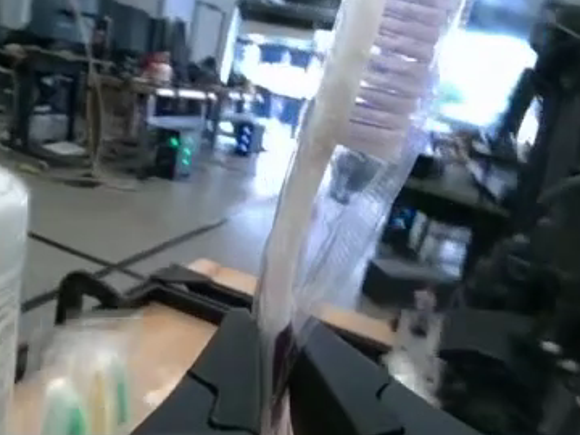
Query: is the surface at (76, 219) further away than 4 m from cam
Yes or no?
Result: no
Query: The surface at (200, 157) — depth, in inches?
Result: Maybe 217 in.
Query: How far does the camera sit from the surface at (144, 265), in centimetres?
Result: Somewhere near 284 cm.
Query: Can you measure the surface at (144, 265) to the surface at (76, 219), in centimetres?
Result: Estimated: 72 cm.
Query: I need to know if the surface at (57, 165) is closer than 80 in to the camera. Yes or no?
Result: no
